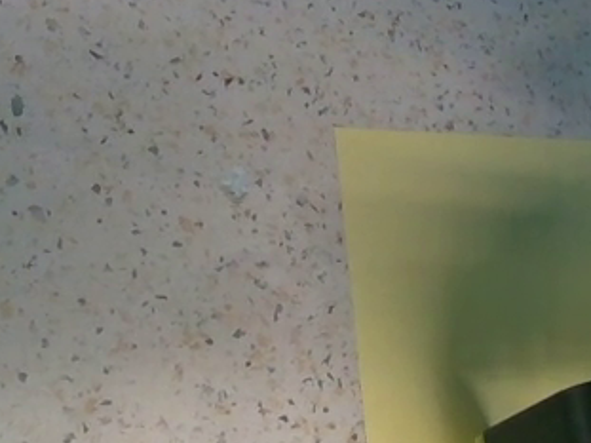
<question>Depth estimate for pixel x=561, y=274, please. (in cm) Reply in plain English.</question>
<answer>The camera is separated from pixel x=561, y=274 by 26.5cm.</answer>
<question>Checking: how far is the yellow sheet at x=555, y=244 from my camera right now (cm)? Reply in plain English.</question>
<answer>From the viewpoint of this photo, the yellow sheet at x=555, y=244 is 26.7cm away.</answer>
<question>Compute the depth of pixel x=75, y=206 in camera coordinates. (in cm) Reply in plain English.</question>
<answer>Seen from the camera, pixel x=75, y=206 lies at a depth of 18.8cm.</answer>
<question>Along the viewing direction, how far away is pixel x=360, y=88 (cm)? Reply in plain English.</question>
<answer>Pixel x=360, y=88 sits 23.9cm from the camera.</answer>
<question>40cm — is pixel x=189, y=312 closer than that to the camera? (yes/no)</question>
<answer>yes</answer>
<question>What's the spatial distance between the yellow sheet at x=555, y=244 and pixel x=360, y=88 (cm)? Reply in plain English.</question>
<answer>The yellow sheet at x=555, y=244 and pixel x=360, y=88 are 9.0cm apart.</answer>
